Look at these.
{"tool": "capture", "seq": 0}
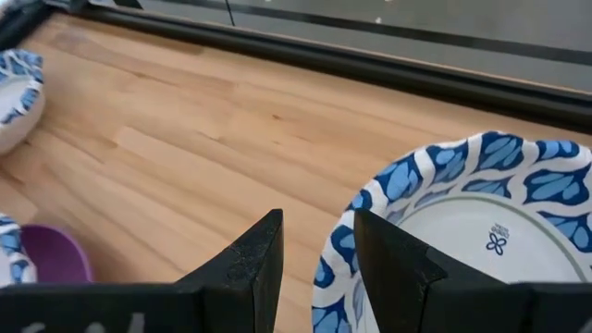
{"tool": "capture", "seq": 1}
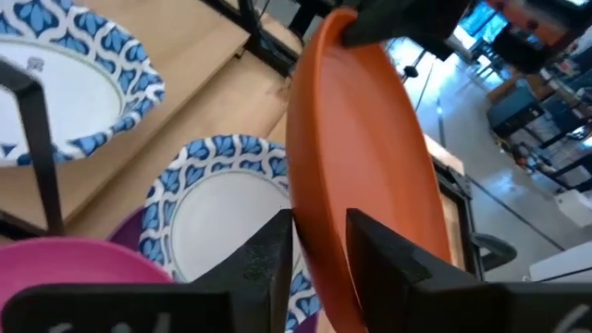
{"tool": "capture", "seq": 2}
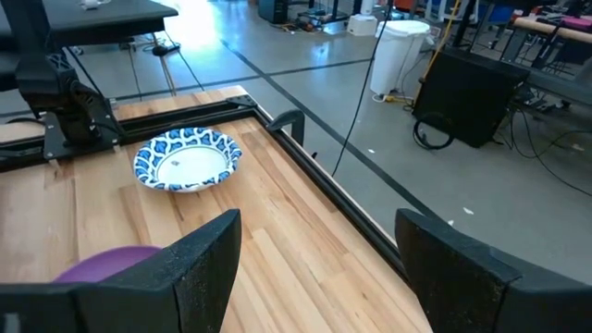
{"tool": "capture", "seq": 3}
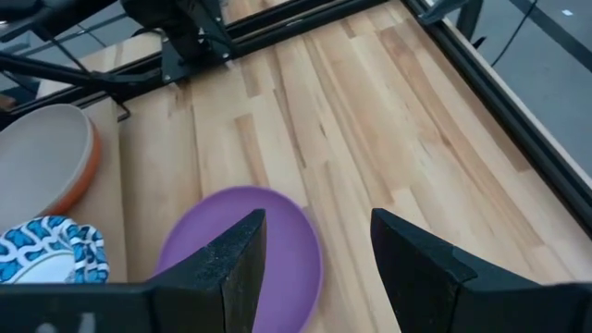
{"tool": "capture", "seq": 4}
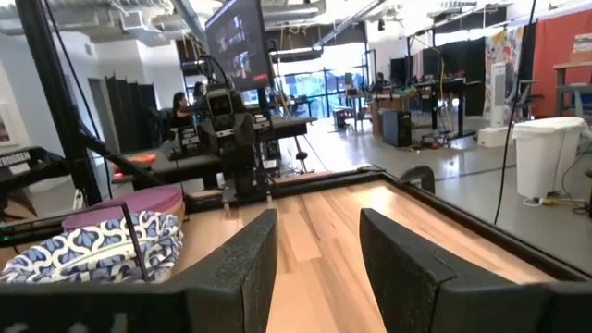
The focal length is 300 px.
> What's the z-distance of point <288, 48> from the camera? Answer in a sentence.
Its depth is about 551 cm.
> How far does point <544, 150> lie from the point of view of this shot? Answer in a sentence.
Point <544, 150> sits about 237 cm away.
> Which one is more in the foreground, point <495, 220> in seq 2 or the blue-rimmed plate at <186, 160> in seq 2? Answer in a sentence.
The blue-rimmed plate at <186, 160> in seq 2 is closer to the camera.
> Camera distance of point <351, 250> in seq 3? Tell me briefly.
Maybe 34 cm.
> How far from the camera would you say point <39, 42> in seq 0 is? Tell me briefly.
47 cm, roughly.
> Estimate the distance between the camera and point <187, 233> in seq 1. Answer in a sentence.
I'd say 27 cm.
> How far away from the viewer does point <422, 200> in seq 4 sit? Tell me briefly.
Estimated at 64 cm.
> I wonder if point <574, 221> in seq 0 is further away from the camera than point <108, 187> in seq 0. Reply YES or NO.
NO.
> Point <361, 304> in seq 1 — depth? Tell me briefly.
Roughly 9 cm.
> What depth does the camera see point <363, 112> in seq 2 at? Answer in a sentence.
The depth is 255 cm.
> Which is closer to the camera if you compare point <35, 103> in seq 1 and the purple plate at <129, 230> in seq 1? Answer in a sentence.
Point <35, 103> in seq 1 is nearer the lens.
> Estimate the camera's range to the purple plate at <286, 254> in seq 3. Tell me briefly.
Looks like 34 cm.
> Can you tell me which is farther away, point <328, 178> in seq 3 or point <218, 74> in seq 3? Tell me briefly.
Probably point <218, 74> in seq 3.
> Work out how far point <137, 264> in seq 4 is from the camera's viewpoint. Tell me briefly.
Somewhere near 31 cm.
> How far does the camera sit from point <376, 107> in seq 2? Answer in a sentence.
I'd estimate 262 cm.
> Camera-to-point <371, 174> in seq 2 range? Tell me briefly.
Somewhere near 193 cm.
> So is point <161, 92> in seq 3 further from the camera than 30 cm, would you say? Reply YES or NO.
YES.
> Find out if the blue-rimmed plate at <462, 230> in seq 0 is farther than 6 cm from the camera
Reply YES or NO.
YES.
